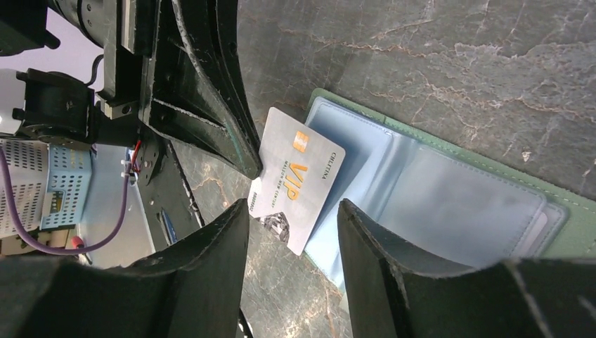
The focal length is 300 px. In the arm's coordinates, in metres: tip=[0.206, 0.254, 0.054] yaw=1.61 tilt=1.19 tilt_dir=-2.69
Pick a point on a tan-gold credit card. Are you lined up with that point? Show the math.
Tan-gold credit card: pixel (301, 156)
Going straight down, the gripper lands at: (351, 205)
Offset right in the image ≈ -0.015 m
Offset up in the image ≈ 0.029 m
Image right, in the arm's axes = (cos(yaw), sin(yaw)) = (cos(1.61), sin(1.61)) = (-0.039, 0.999)
Image up, in the arm's axes = (-sin(yaw), cos(yaw)) = (-0.999, -0.039)
Move = offset right × image right + offset up × image up = -0.015 × (-0.039, 0.999) + 0.029 × (-0.999, -0.039) = (-0.028, -0.016) m
Target = tip + move = (0.206, 0.254) + (-0.028, -0.016) = (0.178, 0.238) m
Length of the move = √((-0.028)² + (-0.016)²) = 0.032 m
Lined up (within 0.02 m)? 0.032 ≥ 0.02, so no
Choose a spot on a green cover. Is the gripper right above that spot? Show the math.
Green cover: pixel (574, 243)
Going straight down, the gripper lands at: (351, 205)
Offset right in the image ≈ 0.098 m
Offset up in the image ≈ -0.015 m
Image right, in the arm's axes = (cos(yaw), sin(yaw)) = (cos(1.61), sin(1.61)) = (-0.039, 0.999)
Image up, in the arm's axes = (-sin(yaw), cos(yaw)) = (-0.999, -0.039)
Move = offset right × image right + offset up × image up = 0.098 × (-0.039, 0.999) + (-0.015) × (-0.999, -0.039) = (0.011, 0.098) m
Target = tip + move = (0.206, 0.254) + (0.011, 0.098) = (0.217, 0.352) m
Length of the move = √(0.011² + 0.098²) = 0.099 m
Lined up (within 0.02 m)? 0.099 ≥ 0.02, so no
